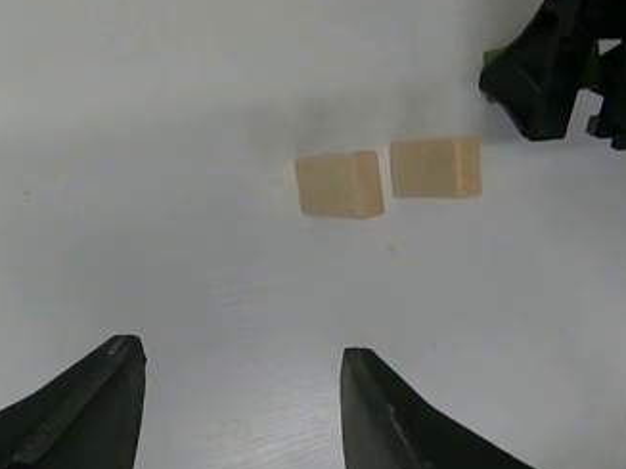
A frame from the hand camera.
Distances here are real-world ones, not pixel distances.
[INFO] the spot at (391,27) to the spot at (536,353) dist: 22 centimetres
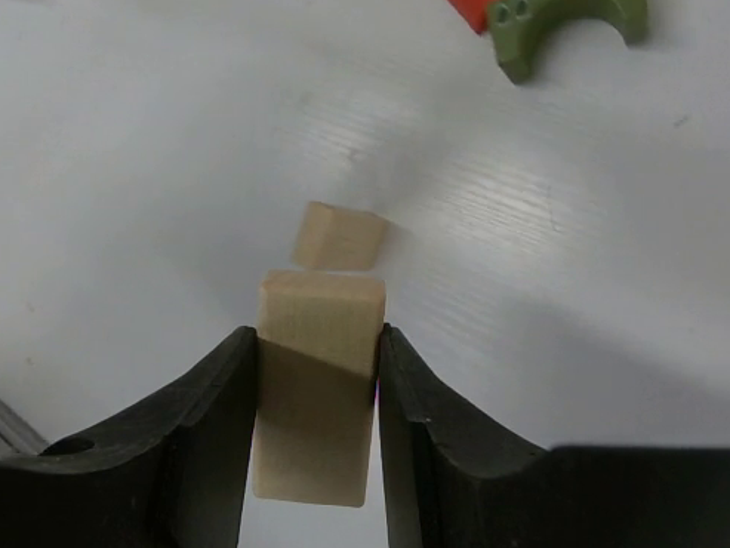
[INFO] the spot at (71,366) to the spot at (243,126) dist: 22 centimetres
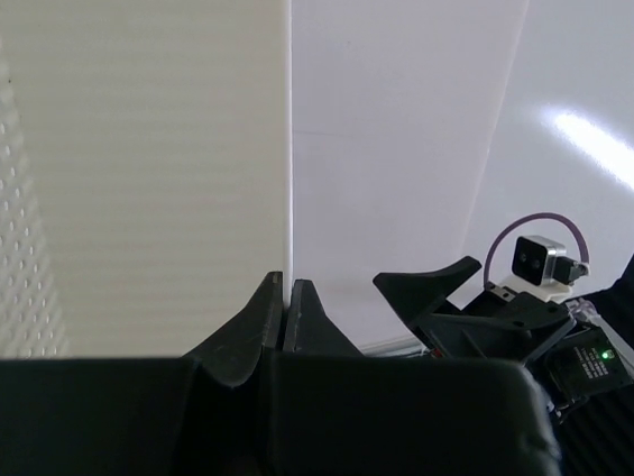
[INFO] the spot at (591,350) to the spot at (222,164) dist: 39 centimetres
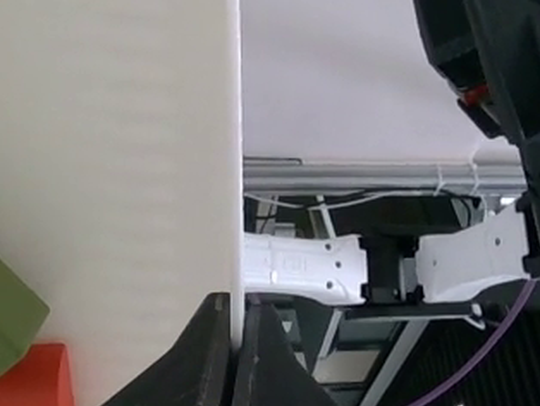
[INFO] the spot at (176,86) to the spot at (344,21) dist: 56 centimetres
